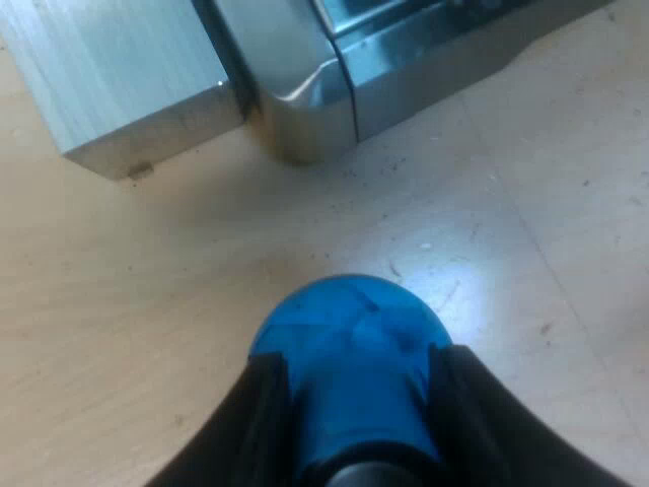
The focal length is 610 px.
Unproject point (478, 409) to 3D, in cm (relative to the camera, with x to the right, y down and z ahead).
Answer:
(2.1, 2.2, 9.0)

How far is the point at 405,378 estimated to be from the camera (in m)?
0.110

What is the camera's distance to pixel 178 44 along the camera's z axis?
0.557 feet

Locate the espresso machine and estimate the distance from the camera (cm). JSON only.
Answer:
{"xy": [304, 91], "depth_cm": 17.2}

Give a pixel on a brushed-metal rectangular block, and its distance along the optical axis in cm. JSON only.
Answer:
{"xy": [122, 91], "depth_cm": 16.9}

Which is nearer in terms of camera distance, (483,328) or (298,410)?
(298,410)

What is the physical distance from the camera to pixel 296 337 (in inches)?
5.12

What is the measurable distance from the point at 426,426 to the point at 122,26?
5.35 inches

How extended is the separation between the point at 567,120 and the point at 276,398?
179mm

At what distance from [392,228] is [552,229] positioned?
0.195 ft

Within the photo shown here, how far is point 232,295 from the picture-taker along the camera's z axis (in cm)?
22.1

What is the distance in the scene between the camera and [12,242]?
0.711ft

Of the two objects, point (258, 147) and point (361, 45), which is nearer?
point (361, 45)

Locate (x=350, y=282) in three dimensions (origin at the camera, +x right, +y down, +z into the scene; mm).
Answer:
(4, 5, 139)

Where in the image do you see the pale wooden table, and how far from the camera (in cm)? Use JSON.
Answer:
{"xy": [152, 304], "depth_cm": 22.0}

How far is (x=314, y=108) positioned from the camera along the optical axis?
17.5 cm

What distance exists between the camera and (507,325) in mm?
228

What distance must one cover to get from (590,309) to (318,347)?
145mm

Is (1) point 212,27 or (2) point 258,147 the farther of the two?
(2) point 258,147

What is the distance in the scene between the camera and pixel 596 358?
23.0 cm
